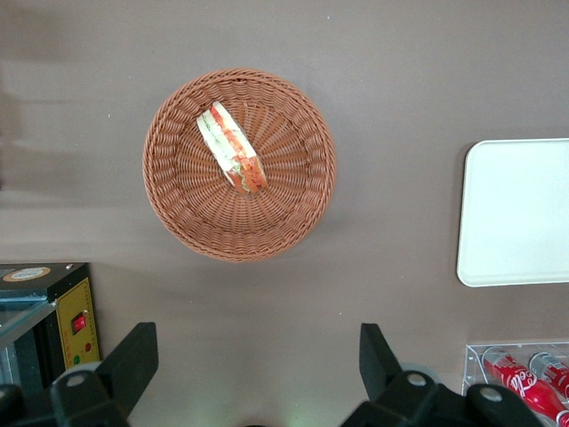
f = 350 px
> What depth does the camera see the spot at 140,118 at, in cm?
56 centimetres
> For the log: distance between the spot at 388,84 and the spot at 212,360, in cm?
59 centimetres
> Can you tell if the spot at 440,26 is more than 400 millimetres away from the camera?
Yes
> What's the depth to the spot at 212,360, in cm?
65 centimetres
